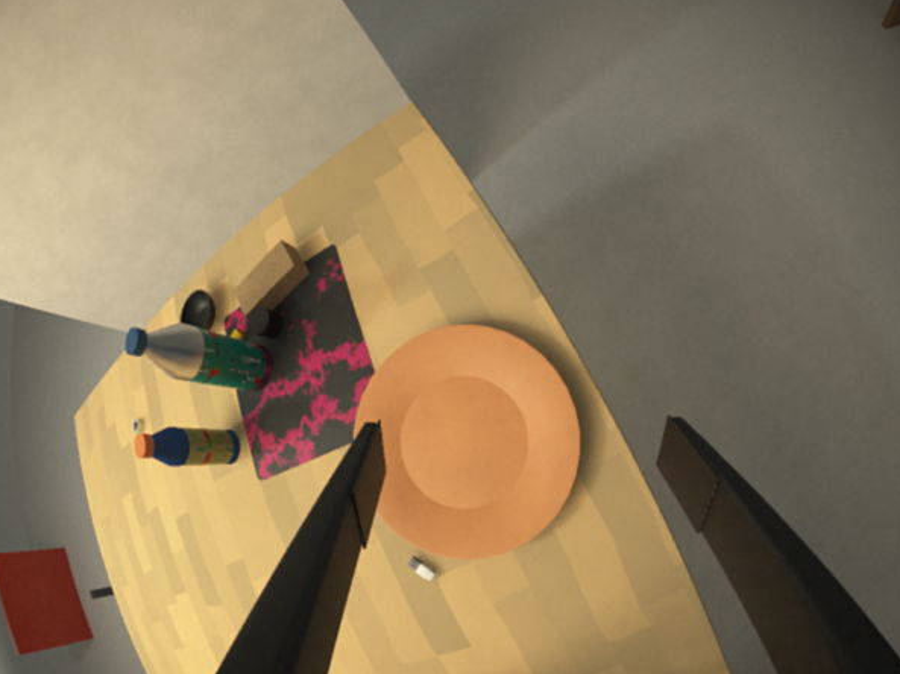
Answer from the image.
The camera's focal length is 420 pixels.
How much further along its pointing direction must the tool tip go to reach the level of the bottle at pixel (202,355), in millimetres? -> Approximately 281 mm
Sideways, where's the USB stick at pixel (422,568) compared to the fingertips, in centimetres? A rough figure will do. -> Left by 6 cm
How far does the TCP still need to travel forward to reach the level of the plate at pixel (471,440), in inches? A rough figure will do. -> Approximately 11 in
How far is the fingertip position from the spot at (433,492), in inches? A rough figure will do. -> Approximately 13 in
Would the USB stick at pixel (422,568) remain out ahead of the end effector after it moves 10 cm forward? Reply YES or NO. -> YES
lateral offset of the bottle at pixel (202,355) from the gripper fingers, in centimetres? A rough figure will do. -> Left by 31 cm
